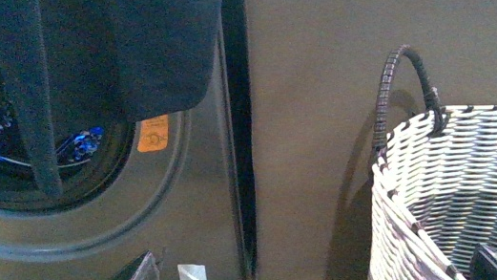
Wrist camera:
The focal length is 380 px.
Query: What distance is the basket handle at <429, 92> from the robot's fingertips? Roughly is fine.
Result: around 14 inches
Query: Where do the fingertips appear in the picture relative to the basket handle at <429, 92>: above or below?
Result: below
